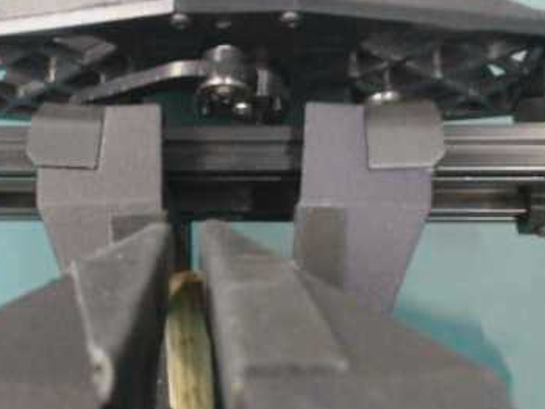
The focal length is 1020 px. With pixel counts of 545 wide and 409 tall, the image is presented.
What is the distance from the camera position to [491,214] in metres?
0.225

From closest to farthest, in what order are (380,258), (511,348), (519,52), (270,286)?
(270,286), (380,258), (519,52), (511,348)

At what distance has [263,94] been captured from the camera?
213mm

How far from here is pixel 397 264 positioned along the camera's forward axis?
194 mm

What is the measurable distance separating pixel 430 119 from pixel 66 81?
8.0 centimetres

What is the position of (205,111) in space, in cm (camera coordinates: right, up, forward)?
(-1.4, 2.0, 21.6)

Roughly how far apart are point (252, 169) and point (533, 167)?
56mm

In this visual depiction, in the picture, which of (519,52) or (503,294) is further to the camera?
(503,294)

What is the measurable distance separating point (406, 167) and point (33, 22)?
8.0 cm

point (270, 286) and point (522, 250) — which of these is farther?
point (522, 250)

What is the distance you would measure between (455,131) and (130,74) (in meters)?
0.069

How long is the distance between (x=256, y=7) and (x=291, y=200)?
4.7cm

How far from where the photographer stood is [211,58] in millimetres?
209

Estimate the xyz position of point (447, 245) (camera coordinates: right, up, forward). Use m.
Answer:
(0.047, -0.011, 0.275)

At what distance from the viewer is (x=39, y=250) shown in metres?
0.276

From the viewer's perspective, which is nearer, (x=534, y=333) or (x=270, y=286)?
(x=270, y=286)

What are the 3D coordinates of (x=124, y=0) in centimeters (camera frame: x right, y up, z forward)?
(-2.9, 4.0, 19.9)

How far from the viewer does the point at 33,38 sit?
0.675 ft

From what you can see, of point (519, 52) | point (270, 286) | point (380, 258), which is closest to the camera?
point (270, 286)

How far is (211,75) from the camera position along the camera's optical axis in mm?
207

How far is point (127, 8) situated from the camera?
7.82 inches

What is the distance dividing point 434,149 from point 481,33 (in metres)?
0.029

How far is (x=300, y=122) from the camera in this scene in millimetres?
228
